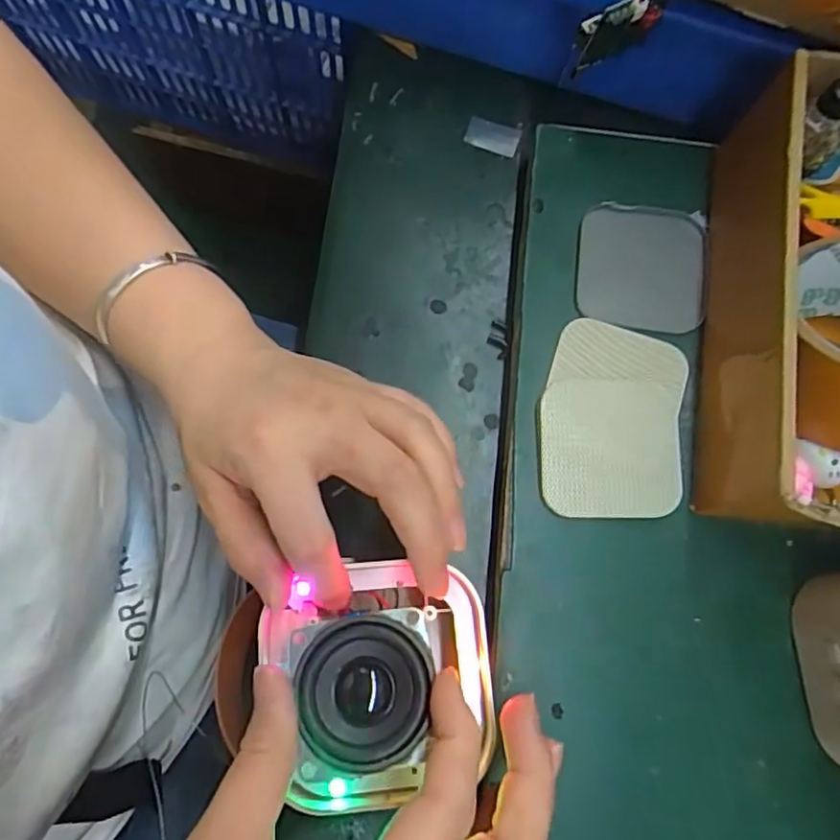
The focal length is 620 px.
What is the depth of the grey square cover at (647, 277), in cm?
31.8
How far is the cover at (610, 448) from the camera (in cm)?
29.6
